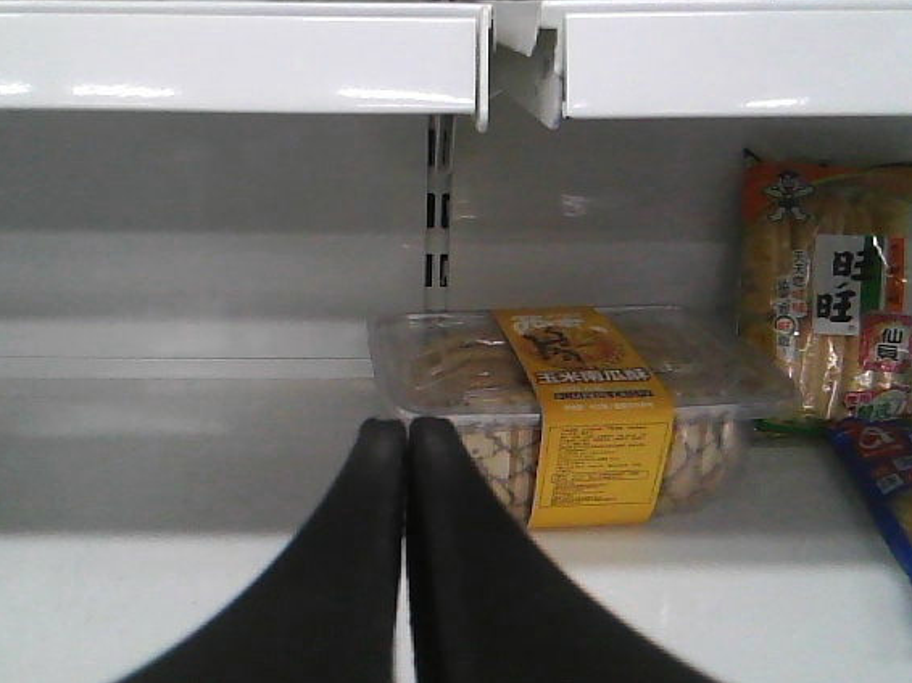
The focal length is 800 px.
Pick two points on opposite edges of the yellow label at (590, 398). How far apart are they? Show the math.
Physical size ≈ 14.5 cm
Opposite edges: (576, 308), (611, 522)
Size in pixels = √((611 - 576)² + (522 - 308)²) = 217 px
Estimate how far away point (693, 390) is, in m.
0.452
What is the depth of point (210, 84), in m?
0.235
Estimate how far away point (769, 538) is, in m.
0.465
